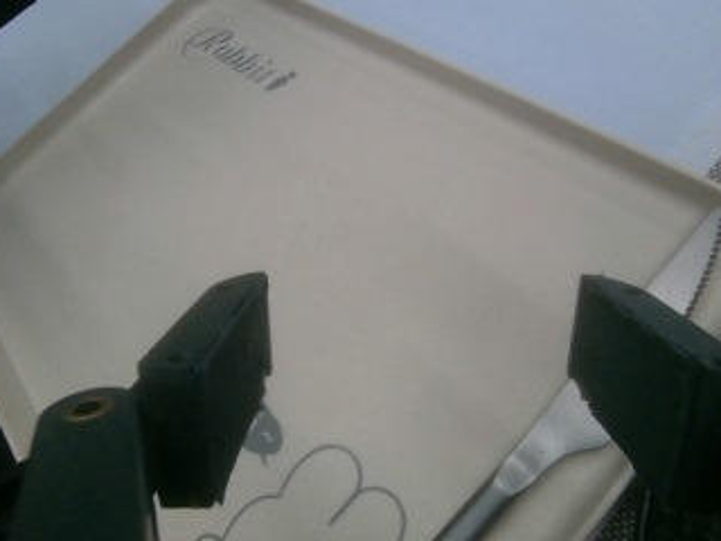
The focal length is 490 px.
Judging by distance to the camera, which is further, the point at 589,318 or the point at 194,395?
the point at 589,318

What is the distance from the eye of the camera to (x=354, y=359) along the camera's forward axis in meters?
0.20

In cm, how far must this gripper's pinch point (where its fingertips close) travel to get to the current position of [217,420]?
5.4

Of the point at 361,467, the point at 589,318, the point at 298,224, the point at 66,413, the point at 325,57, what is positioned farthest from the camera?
the point at 325,57

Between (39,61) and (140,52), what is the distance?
105 mm

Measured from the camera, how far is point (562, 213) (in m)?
0.20

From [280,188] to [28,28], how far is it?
319 millimetres

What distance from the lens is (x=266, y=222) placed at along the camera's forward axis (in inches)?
9.58

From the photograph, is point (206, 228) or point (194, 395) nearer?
point (194, 395)

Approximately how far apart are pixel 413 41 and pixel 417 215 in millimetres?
112

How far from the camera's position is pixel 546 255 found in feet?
0.63

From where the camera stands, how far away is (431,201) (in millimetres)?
219

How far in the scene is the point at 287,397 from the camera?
0.660 ft

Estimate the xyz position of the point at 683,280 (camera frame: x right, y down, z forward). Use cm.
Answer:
(11.6, 0.4, 17.1)

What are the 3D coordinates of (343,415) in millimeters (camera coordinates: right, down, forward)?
(-6, 57, 191)

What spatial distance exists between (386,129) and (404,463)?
0.510ft

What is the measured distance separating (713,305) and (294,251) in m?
0.17

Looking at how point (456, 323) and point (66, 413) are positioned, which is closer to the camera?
point (66, 413)

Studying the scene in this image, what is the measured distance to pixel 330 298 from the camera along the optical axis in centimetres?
21.4

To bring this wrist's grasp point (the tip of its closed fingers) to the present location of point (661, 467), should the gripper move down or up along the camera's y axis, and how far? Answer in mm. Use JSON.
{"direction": "down", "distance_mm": 24}

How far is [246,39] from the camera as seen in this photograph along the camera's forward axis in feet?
1.01

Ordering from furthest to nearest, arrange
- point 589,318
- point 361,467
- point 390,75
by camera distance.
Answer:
1. point 390,75
2. point 361,467
3. point 589,318

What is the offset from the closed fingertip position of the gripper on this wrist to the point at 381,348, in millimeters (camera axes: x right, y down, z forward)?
(-4, 25, 85)

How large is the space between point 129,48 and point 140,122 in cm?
6.6

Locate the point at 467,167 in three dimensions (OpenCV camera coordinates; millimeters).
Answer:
(49, -46, 221)

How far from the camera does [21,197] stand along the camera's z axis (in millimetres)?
311

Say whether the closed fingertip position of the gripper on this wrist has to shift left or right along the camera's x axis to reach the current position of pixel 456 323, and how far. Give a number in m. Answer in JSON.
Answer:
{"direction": "right", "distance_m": 0.025}
